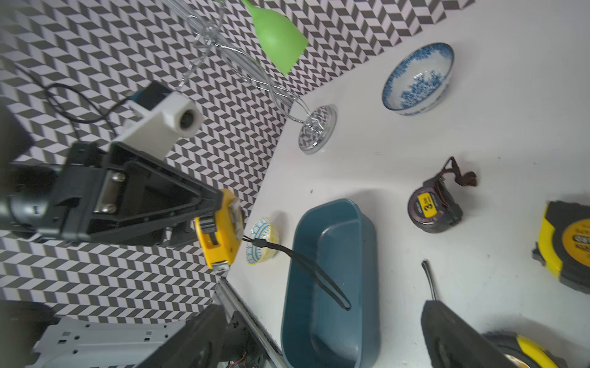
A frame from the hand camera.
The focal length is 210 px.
[INFO] range to the surface at <235, 314> (mm): 545
[INFO] distance from camera to the surface at <378, 257> (mm): 324
[INFO] measured depth of the surface at <105, 92> (mm): 532
[INFO] the surface at <430, 223> depth estimate (mm): 253
[INFO] foreground pick, the surface at <326, 149> vs the surface at <466, 351>: surface at <466, 351>
[INFO] measured depth of the surface at <342, 260> (mm): 366
[INFO] the surface at <430, 223>–the surface at <235, 314> distance (mm): 525
